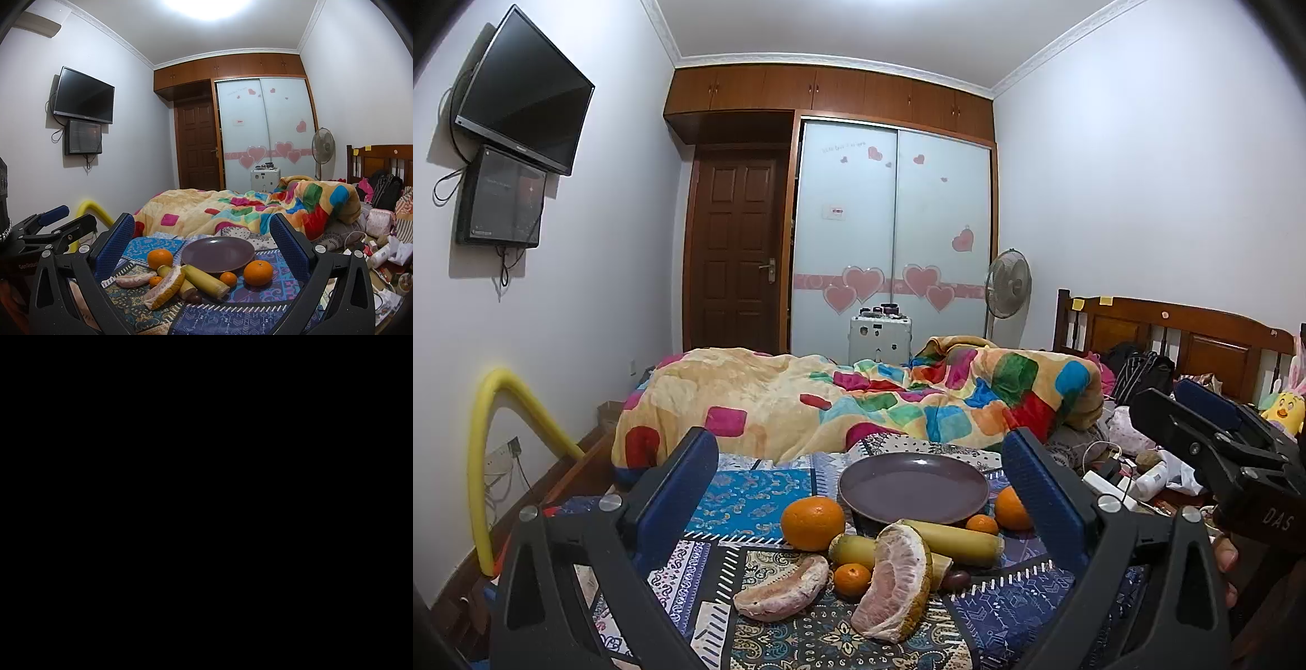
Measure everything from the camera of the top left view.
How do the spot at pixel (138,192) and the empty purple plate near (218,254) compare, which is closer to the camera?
empty purple plate near (218,254)

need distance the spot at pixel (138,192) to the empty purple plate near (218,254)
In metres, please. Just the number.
1.81

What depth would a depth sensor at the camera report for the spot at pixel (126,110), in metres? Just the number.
1.76

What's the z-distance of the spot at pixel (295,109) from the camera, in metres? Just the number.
1.93

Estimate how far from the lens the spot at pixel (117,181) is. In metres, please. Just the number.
1.61

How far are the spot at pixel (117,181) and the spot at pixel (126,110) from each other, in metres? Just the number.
0.90

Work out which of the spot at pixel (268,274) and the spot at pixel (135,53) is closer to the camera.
spot at pixel (268,274)

